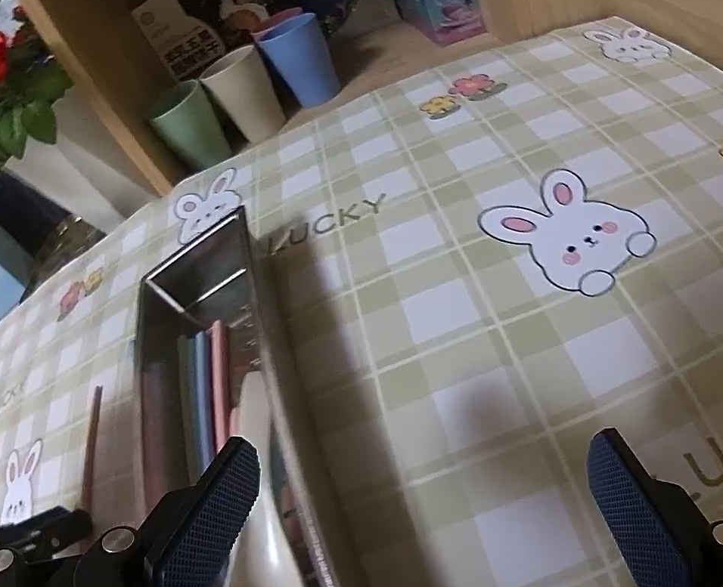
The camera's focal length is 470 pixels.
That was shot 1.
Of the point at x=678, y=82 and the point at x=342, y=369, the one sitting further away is the point at x=678, y=82.
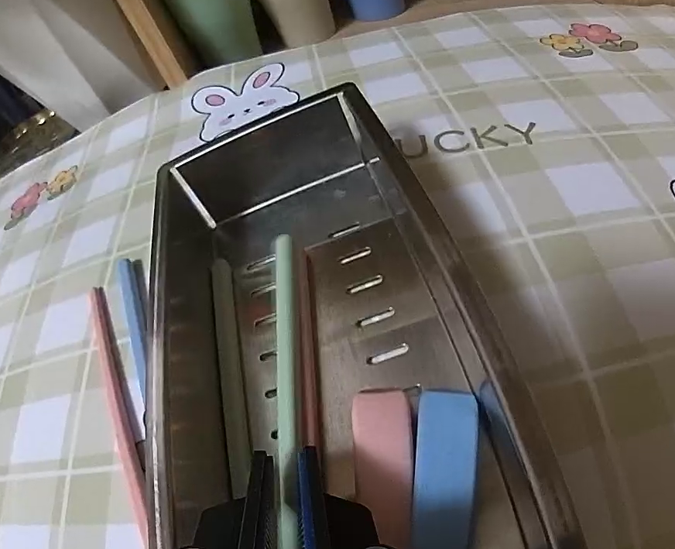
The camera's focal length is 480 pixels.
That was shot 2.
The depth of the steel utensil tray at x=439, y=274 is 12.7 centimetres.
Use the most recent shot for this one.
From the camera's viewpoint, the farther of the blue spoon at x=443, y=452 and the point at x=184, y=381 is the point at x=184, y=381.
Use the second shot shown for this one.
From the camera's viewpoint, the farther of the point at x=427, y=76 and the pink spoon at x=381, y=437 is the point at x=427, y=76.
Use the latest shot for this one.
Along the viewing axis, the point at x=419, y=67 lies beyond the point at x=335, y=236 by 8.8 centimetres.
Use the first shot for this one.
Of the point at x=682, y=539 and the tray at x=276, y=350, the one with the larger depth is the tray at x=276, y=350.
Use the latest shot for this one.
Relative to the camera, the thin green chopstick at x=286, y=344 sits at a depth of 15.2 centimetres.
